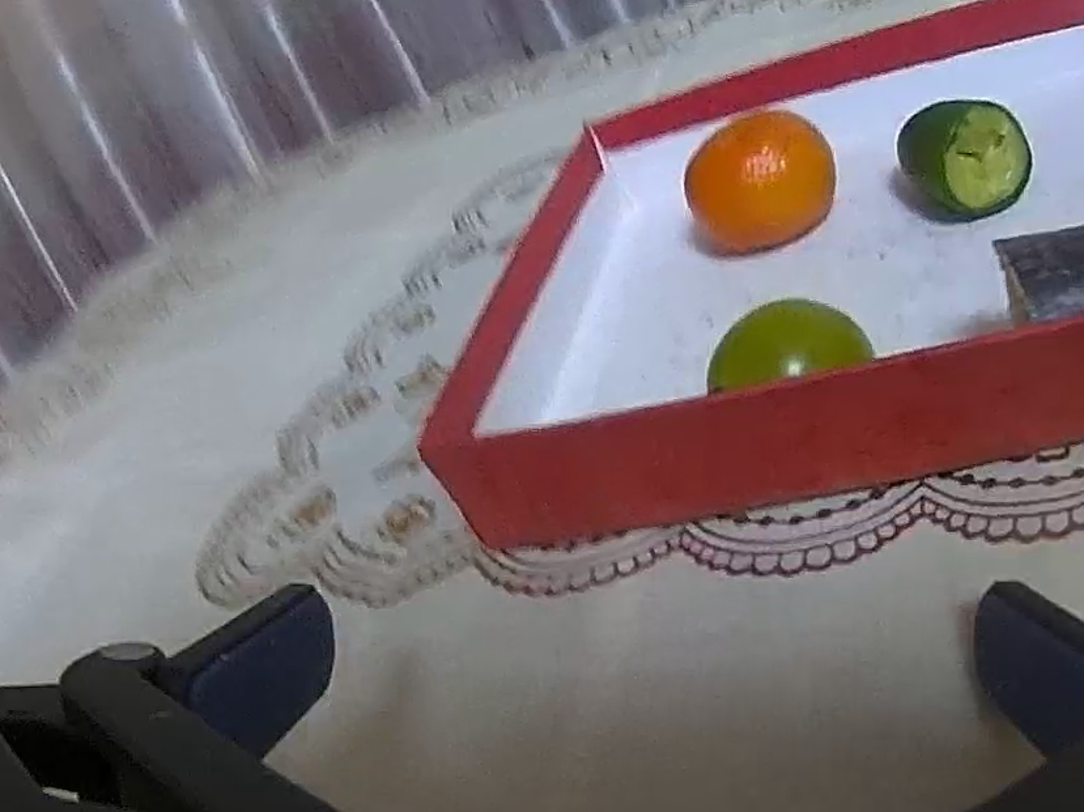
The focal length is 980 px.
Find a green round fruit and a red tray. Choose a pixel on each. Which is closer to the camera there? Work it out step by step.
Green round fruit: at (782, 339), depth ~ 19.4 cm
Red tray: at (586, 292), depth ~ 31.0 cm
Depths: 19.4 < 31.0
Closer to the camera: green round fruit
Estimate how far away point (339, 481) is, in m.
0.282
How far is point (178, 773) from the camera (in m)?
0.070
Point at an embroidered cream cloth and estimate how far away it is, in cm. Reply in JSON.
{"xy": [738, 687], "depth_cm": 16.7}
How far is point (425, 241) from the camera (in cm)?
43.0
